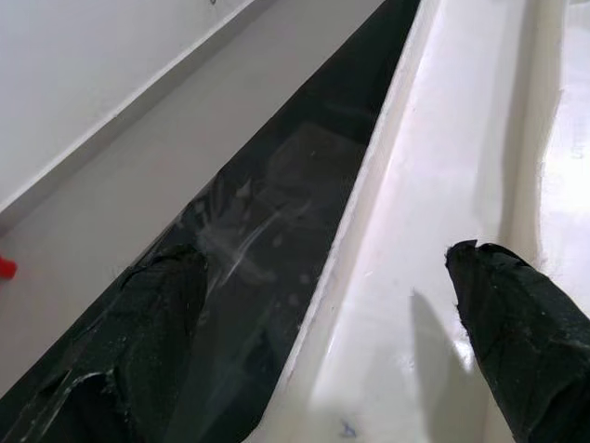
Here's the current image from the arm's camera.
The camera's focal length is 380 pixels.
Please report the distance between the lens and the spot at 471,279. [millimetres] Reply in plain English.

89 mm, roughly.

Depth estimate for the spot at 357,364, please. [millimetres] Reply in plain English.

About 130 mm.

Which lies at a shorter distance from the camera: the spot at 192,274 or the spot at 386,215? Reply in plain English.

The spot at 192,274.

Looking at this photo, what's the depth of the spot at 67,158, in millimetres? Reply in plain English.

That's 1129 mm.

